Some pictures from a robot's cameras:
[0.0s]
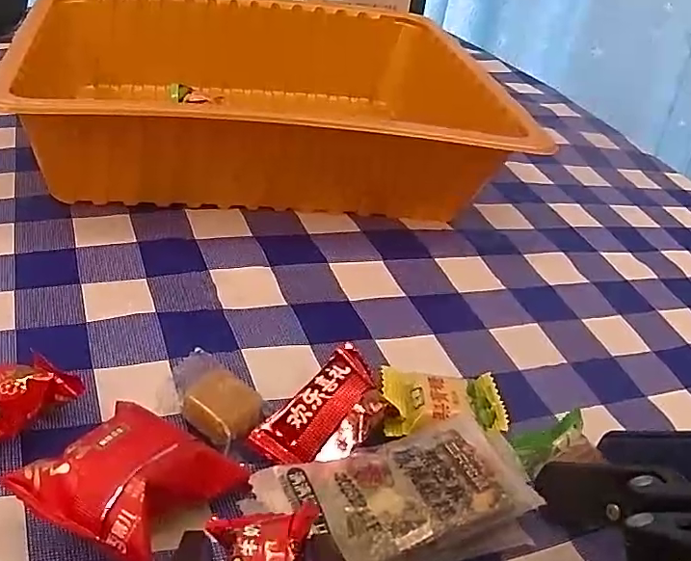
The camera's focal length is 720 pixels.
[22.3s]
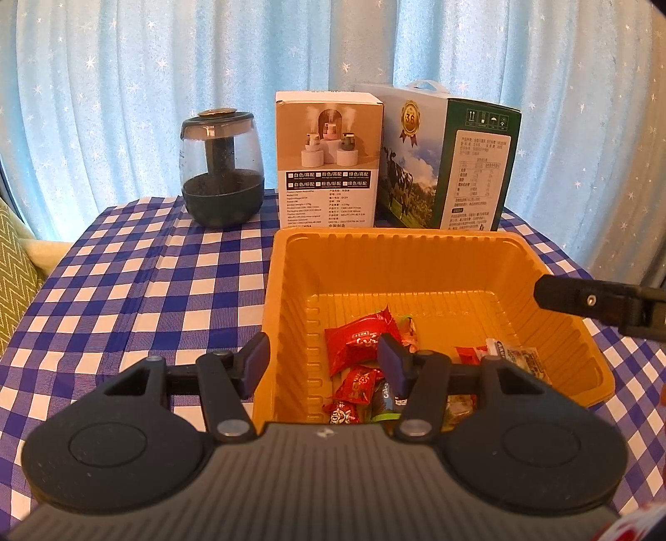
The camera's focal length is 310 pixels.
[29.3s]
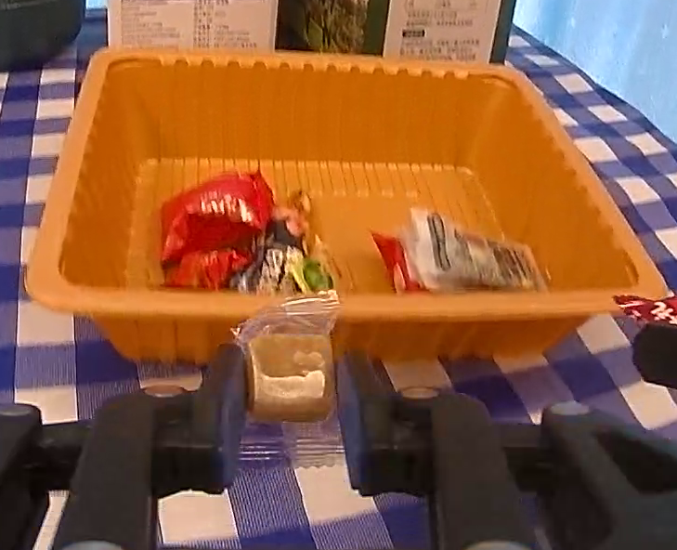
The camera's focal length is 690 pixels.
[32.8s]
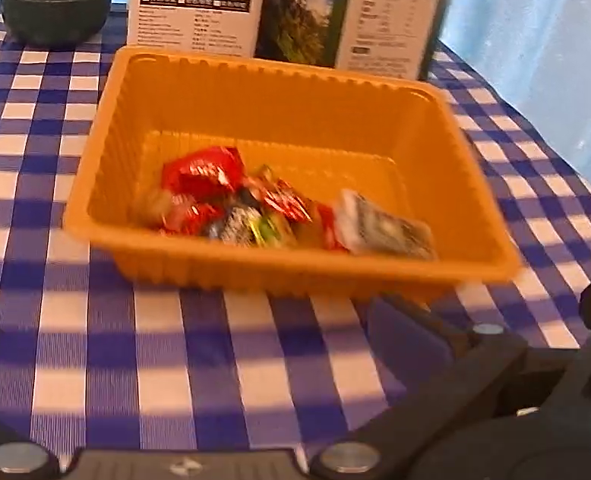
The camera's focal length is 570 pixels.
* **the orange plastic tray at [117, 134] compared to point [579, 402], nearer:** Point [579, 402].
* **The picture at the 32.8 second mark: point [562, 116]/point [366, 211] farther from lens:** Point [562, 116].
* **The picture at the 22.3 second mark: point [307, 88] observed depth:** 630 millimetres.
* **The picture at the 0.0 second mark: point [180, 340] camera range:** 265 millimetres.
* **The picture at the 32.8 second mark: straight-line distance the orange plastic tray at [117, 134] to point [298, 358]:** 187 millimetres.
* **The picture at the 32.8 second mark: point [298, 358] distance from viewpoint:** 328 millimetres.
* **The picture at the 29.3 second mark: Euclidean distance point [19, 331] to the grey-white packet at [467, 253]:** 214 millimetres.
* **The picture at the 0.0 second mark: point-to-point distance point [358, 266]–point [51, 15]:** 252 millimetres.
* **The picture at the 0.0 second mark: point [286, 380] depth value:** 258 millimetres.
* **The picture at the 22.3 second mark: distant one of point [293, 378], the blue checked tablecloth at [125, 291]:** The blue checked tablecloth at [125, 291].
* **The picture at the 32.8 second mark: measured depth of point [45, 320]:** 302 millimetres.
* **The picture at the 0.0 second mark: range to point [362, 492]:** 195 millimetres.
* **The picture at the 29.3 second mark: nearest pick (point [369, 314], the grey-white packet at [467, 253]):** Point [369, 314].
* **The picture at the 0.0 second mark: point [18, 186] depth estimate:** 341 millimetres.
